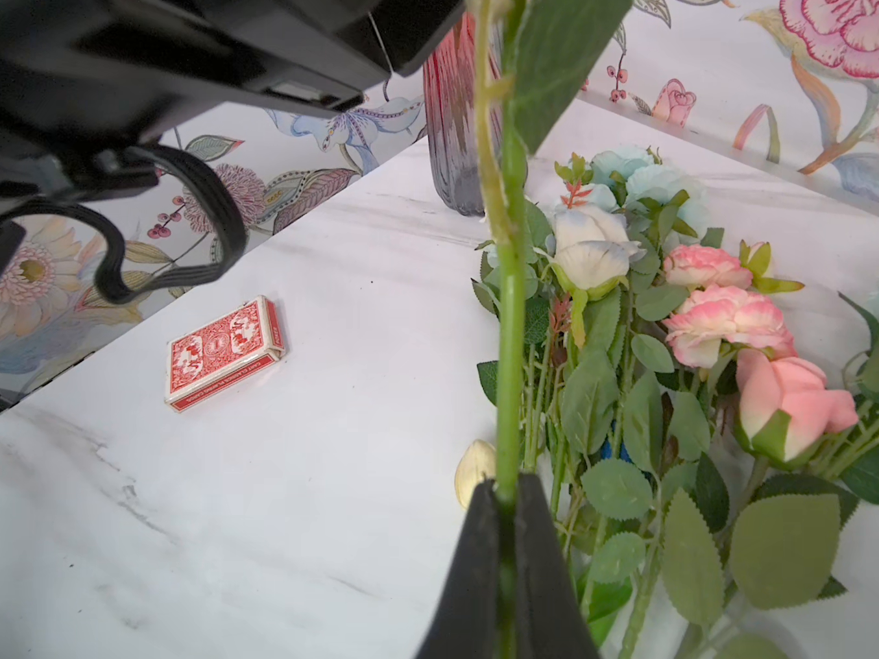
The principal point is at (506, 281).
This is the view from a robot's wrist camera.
**x, y, z in cm of the pink rose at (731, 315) relative to the camera (x right, y down, z forward)?**
(14.4, 2.9, 26.8)

**where is the large leaf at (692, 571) relative to the camera? answer as x, y, z in cm, using x right, y down, z forward.**
(10.1, 14.8, 22.6)

**Give three numbers, x, y, z, in cm: the position of the bloom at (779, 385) relative to the camera, with axes x right, y down, z forward.**
(16.2, 6.4, 25.0)

